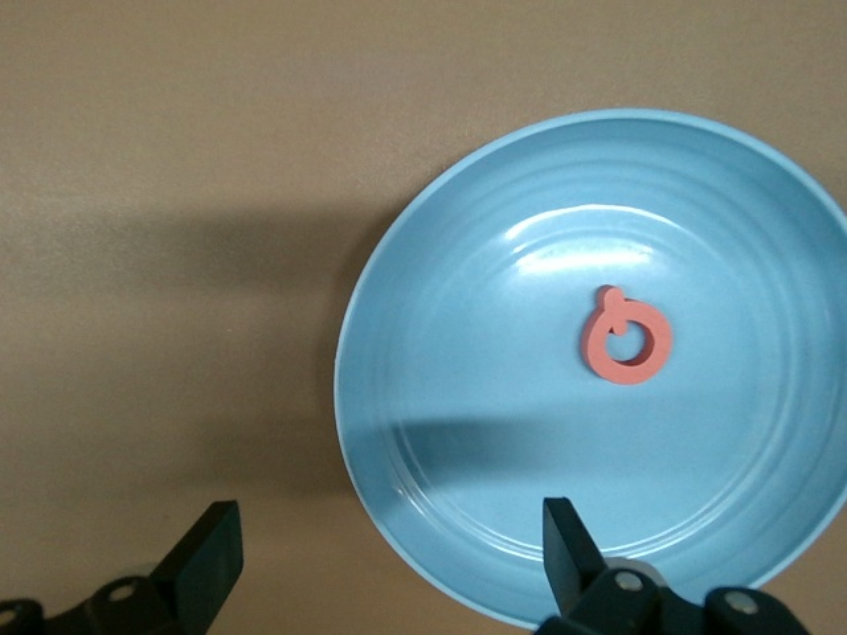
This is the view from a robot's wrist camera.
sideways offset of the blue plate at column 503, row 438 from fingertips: Right by 4.3 centimetres.
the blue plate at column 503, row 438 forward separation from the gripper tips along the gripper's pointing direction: 4.5 centimetres.
